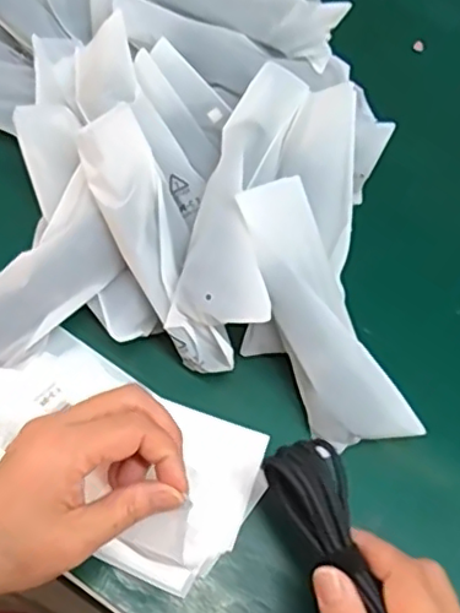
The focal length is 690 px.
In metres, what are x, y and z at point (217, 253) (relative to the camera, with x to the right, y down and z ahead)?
(-0.007, -0.027, 0.362)

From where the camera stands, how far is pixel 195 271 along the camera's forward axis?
0.36 m

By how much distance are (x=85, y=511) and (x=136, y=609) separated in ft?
0.26

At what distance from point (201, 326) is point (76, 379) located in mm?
82

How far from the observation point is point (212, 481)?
15.27 inches

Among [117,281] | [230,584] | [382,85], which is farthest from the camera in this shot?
[382,85]

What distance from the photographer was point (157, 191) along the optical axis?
14.60 inches

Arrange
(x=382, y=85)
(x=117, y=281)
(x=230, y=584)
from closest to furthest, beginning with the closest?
(x=230, y=584)
(x=117, y=281)
(x=382, y=85)

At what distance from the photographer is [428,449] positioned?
41.1 centimetres

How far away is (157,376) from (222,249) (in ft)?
0.31

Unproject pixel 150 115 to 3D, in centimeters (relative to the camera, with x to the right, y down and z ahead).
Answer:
(-4.6, -10.7, 40.3)

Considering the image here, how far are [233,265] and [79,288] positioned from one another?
9.5cm

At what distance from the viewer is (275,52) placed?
44.4 centimetres

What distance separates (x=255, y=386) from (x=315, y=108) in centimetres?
16.0

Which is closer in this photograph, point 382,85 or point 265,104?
point 265,104

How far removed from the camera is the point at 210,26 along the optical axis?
0.43 meters

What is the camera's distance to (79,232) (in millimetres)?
386

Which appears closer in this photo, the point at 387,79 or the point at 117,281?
the point at 117,281

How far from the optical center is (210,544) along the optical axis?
367 mm

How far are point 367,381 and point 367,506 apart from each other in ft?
0.26

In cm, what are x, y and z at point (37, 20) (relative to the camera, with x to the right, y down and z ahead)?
(-12.2, -17.9, 45.1)

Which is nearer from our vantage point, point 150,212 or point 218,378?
point 150,212

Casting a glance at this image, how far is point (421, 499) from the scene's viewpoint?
1.309ft
